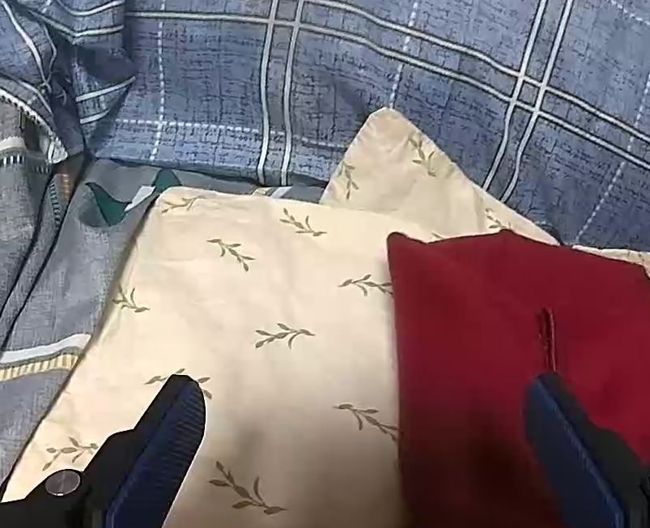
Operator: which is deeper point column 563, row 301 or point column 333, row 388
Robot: Point column 563, row 301.
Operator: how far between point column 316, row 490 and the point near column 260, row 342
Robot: 2.7 inches.
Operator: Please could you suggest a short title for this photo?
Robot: Gripper Above Assorted Fabrics
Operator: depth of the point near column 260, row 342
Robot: 7.9 inches.
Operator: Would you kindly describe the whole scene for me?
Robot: Several fabrics are laid out together, seen from above with two dark gripper fingers at the bottom edge. A cream cloth with small leafy sprigs lies in the middle, with a plain red cloth over its right side. Blue fabric with pale crossing lines fills the top, and grey fabric with stripes is on the left.
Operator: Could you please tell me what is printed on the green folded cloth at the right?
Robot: That cloth is plain dark red.
